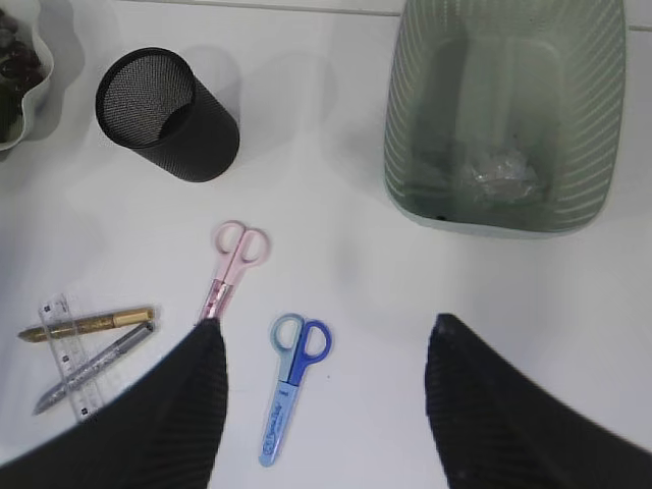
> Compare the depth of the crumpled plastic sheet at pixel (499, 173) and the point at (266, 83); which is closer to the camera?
crumpled plastic sheet at pixel (499, 173)
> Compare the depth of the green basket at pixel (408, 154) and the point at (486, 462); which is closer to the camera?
point at (486, 462)
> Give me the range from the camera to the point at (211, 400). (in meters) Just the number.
0.105
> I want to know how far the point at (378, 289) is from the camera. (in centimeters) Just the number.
42.9
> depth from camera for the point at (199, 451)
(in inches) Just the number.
3.8
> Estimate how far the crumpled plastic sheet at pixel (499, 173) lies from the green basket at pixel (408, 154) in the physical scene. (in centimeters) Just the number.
8.7
